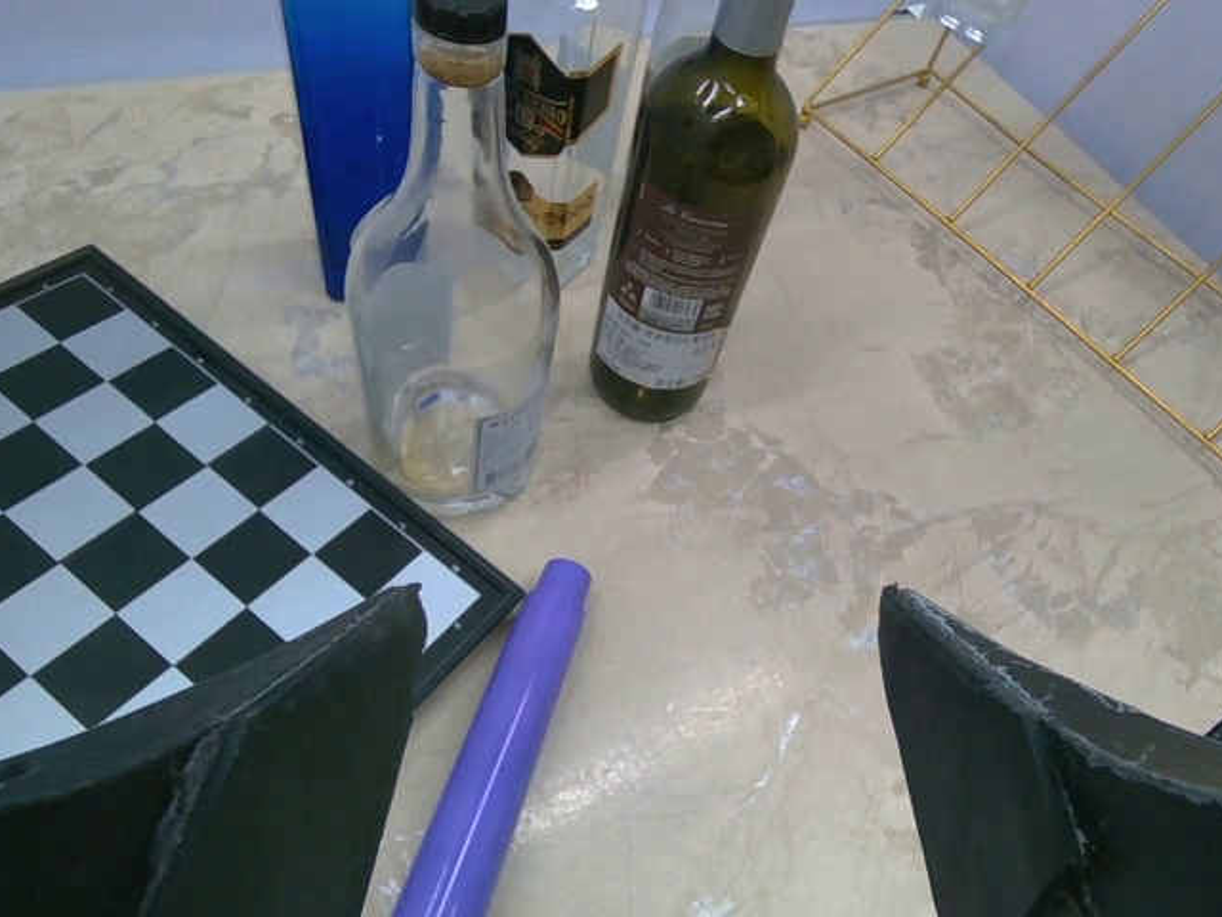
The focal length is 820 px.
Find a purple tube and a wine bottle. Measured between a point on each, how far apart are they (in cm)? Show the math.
Purple tube: at (464, 841), depth: about 31.7 cm
Wine bottle: at (718, 132), depth: about 34.6 cm
Offset in the image plane: about 30.3 cm
Depth offset = 34.6 - 31.7 = 2.9 cm
Total distance = sqrt(offset in the image plane^2 + depth offset^2) = sqrt(30.3^2 + 2.9^2) = 30.4 cm
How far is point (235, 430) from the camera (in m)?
0.404
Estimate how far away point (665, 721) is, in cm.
39.6
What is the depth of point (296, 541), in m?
0.380
